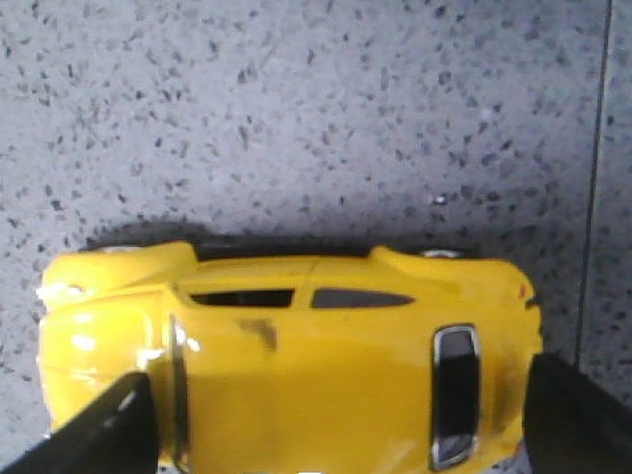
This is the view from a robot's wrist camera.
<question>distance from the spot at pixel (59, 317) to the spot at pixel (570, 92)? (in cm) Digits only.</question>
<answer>11.2</answer>
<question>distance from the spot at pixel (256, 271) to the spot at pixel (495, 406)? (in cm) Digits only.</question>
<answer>4.9</answer>
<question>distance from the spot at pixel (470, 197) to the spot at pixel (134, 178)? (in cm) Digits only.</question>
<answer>7.5</answer>
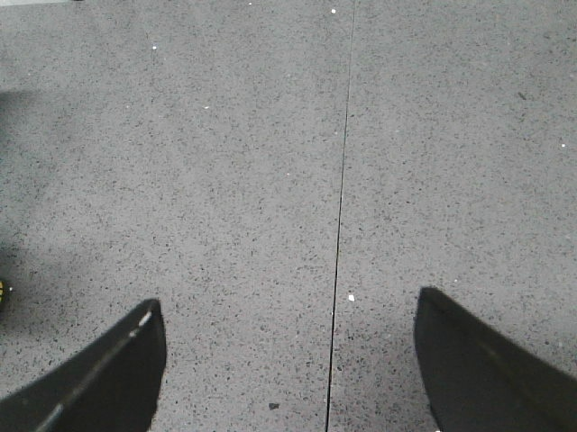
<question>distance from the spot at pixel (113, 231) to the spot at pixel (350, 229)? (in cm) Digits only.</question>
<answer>22.6</answer>
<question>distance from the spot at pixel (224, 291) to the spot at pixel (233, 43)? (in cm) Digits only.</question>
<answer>31.0</answer>
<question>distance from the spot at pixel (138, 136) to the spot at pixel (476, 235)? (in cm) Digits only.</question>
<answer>35.3</answer>
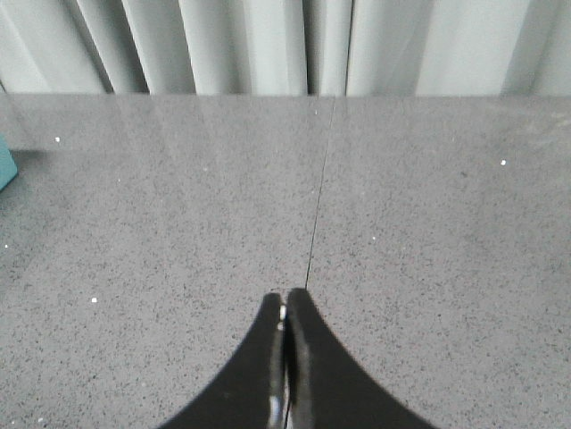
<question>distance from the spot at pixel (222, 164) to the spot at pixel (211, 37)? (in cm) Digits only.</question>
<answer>23.0</answer>
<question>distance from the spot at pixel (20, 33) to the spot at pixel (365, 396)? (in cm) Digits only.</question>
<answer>83.0</answer>
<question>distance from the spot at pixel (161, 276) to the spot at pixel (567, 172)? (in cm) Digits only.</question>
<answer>47.1</answer>
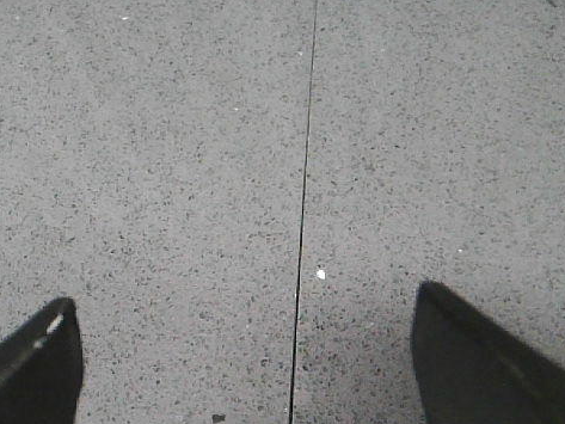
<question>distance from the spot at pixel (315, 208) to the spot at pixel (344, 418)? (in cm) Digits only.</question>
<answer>12.5</answer>
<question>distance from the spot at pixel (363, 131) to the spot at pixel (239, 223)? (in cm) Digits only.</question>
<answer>10.6</answer>
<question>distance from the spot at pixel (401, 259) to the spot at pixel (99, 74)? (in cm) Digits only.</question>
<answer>26.4</answer>
